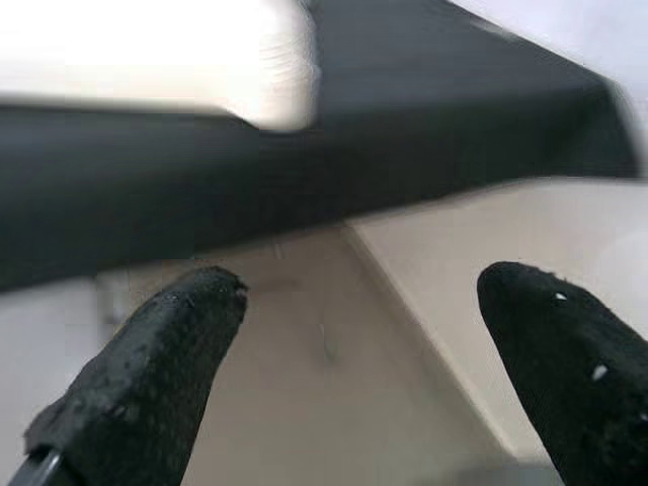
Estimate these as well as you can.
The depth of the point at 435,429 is 0.841 metres.
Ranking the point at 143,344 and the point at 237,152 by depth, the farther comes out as the point at 237,152.
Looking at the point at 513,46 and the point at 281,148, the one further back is the point at 513,46.
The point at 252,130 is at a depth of 0.240 metres.
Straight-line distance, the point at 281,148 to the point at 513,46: 0.338 metres.
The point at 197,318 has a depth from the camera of 0.076 metres.
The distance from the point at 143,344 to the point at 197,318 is 0.013 metres.
